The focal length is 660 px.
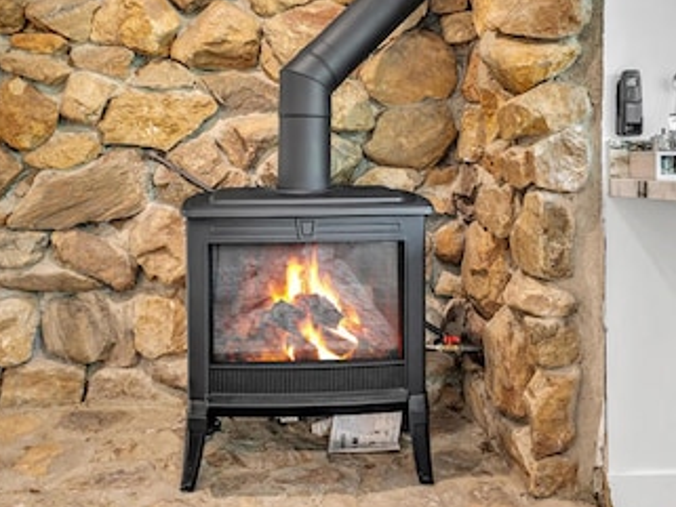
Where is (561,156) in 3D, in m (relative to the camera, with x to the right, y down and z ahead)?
(0.56, -0.25, 1.65)

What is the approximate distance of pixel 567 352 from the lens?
1719mm

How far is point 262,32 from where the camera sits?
2185 millimetres

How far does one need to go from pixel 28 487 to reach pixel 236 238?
845mm

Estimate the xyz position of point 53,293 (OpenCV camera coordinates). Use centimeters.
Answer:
(-98, 13, 227)

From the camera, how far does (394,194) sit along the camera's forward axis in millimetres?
1860

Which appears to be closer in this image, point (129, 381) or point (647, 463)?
point (647, 463)

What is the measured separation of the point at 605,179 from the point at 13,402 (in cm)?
199

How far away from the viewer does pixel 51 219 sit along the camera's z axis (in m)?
2.21

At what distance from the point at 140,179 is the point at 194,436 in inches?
35.8

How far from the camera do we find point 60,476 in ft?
6.04

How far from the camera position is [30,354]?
2.27 meters

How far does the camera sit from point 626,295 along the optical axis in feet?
5.60

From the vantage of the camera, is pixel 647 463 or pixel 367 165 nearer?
pixel 647 463

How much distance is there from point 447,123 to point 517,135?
512 millimetres

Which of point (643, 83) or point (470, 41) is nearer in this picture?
point (643, 83)

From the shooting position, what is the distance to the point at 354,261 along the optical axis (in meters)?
1.86

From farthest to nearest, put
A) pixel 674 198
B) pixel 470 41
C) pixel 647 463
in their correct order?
1. pixel 470 41
2. pixel 647 463
3. pixel 674 198

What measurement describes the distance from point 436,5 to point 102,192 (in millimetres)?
1315

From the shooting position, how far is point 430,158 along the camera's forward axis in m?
2.26

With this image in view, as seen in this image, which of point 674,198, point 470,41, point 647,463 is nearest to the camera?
point 674,198

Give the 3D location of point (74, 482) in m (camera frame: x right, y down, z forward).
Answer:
(-0.70, 0.60, 1.81)

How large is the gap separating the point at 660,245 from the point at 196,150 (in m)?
1.44
